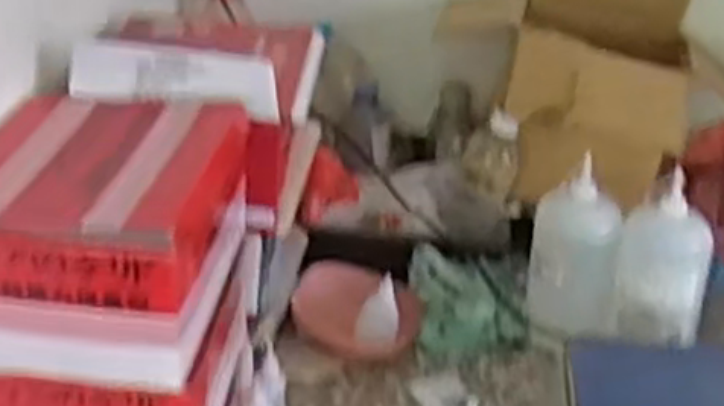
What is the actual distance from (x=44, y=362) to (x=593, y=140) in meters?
0.649

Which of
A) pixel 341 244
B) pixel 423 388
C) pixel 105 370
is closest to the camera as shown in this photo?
pixel 105 370

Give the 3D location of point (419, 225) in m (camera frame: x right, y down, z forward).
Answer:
(0.067, 0.027, 1.281)

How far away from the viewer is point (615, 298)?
3.861 ft

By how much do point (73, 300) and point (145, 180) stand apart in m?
0.102

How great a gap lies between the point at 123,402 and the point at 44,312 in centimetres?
8.7

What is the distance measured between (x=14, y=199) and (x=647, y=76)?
699mm

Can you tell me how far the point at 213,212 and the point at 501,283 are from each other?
0.455m

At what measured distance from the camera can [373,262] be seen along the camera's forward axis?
4.185 ft

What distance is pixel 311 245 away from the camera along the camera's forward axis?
4.150 ft

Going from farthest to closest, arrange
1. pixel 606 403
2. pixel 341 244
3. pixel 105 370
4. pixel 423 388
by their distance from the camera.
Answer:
1. pixel 341 244
2. pixel 423 388
3. pixel 606 403
4. pixel 105 370

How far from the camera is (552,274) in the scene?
3.892 ft

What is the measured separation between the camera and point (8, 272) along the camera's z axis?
0.753 meters

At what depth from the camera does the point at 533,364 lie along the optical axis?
116.4 centimetres

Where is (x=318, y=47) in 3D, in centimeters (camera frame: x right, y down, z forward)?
(-4.6, -16.3, 114.1)

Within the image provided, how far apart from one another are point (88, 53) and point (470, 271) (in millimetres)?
490

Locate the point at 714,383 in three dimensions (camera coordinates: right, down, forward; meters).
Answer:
(0.318, 0.163, 0.994)

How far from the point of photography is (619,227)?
1.143 metres

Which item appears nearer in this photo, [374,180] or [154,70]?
[154,70]

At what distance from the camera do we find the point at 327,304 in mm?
1205

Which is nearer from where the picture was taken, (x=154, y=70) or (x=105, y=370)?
(x=105, y=370)

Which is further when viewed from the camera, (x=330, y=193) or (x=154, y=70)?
(x=330, y=193)

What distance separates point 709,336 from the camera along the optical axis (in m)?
1.253
